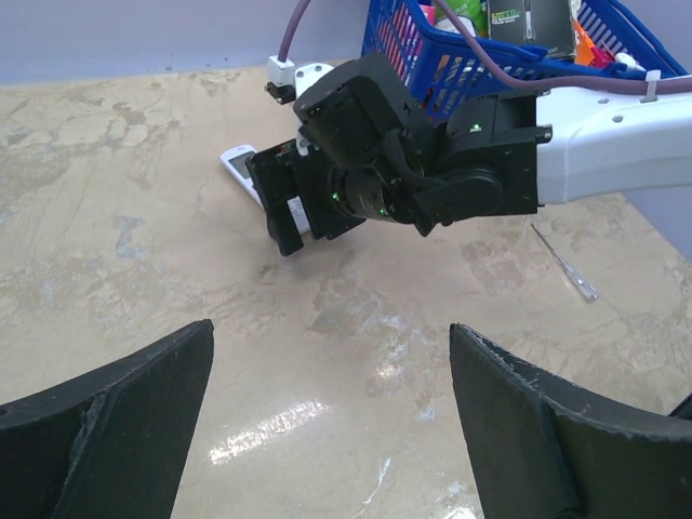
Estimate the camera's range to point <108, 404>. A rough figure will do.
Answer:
3in.
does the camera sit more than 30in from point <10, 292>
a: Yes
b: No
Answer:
b
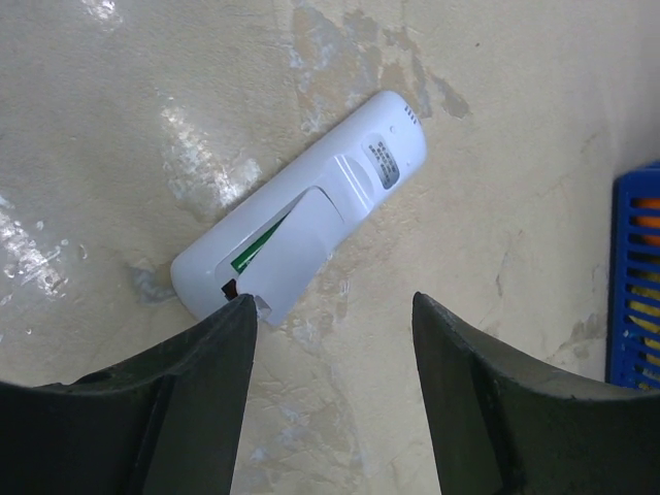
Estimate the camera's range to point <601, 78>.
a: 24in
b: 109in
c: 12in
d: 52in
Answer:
c
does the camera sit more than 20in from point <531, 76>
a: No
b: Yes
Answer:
a
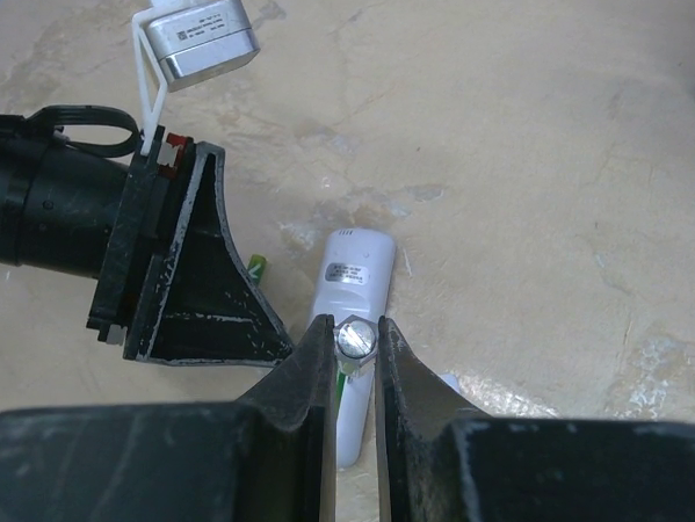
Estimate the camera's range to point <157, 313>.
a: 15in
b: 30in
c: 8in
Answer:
c
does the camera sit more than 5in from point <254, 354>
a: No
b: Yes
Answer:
b
